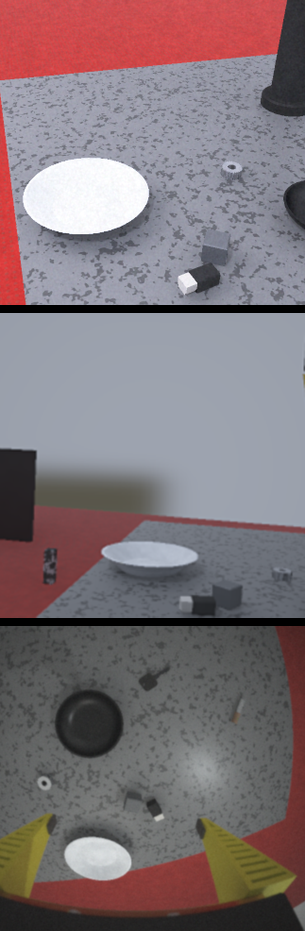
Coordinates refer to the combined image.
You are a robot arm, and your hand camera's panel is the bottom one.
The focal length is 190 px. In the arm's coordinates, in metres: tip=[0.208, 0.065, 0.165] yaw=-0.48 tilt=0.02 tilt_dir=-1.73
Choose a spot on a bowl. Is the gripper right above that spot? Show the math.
Bowl: at (88, 723)
Going straight down, the gripper lands at: (128, 745)
Error right in the image ≈ -0.061 m
Error up in the image ≈ 0.033 m
Image right, in the arm's axes = (cos(yaw), sin(yaw)) = (cos(-0.48), sin(-0.48)) = (0.887, -0.462)
Image up, in the arm's axes = (-sin(yaw), cos(yaw)) = (0.462, 0.887)
Move = error right × image right + error up × image up = -0.061 × (0.887, -0.462) + 0.033 × (0.462, 0.887) = (-0.039, 0.057) m
Goal = tip + move = (0.208, 0.065) + (-0.039, 0.057) = (0.169, 0.122) m
Distance to move = √((-0.039)² + 0.057²) = 0.069 m
Lined up (within 0.02 m)? 0.069 ≥ 0.02, so no
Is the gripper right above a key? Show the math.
Key: at (151, 679)
Going straight down, the gripper lands at: (128, 745)
Error right in the image ≈ 0.031 m
Error up in the image ≈ 0.104 m
Image right, in the arm's axes = (cos(yaw), sin(yaw)) = (cos(-0.48), sin(-0.48)) = (0.887, -0.462)
Image up, in the arm's axes = (-sin(yaw), cos(yaw)) = (0.462, 0.887)
Move = error right × image right + error up × image up = 0.031 × (0.887, -0.462) + 0.104 × (0.462, 0.887) = (0.076, 0.078) m
Goal = tip + move = (0.208, 0.065) + (0.076, 0.078) = (0.284, 0.143) m
Distance to move = √(0.076² + 0.078²) = 0.109 m
Lined up (within 0.02 m)? 0.109 ≥ 0.02, so no
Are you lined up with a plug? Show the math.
Plug: at (155, 810)
Going straight down, the gripper lands at: (128, 745)
Error right in the image ≈ 0.052 m
Error up in the image ≈ -0.111 m
Image right, in the arm's axes = (cos(yaw), sin(yaw)) = (cos(-0.48), sin(-0.48)) = (0.887, -0.462)
Image up, in the arm's axes = (-sin(yaw), cos(yaw)) = (0.462, 0.887)
Move = error right × image right + error up × image up = 0.052 × (0.887, -0.462) + (-0.111) × (0.462, 0.887) = (-0.005, -0.122) m
Goal = tip + move = (0.208, 0.065) + (-0.005, -0.122) = (0.203, -0.057) m
Distance to move = √((-0.005)² + (-0.122)²) = 0.122 m
Lined up (within 0.02 m)? 0.122 ≥ 0.02, so no
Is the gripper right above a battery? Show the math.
Battery: at (238, 710)
Going straight down, the gripper lands at: (128, 745)
Error right in the image ≈ 0.177 m
Error up in the image ≈ 0.075 m
Image right, in the arm's axes = (cos(yaw), sin(yaw)) = (cos(-0.48), sin(-0.48)) = (0.887, -0.462)
Image up, in the arm's axes = (-sin(yaw), cos(yaw)) = (0.462, 0.887)
Move = error right × image right + error up × image up = 0.177 × (0.887, -0.462) + 0.075 × (0.462, 0.887) = (0.192, -0.015) m
Goal = tip + move = (0.208, 0.065) + (0.192, -0.015) = (0.400, 0.050) m
Distance to move = √(0.192² + (-0.015)²) = 0.193 m
Lined up (within 0.02 m)? 0.193 ≥ 0.02, so no
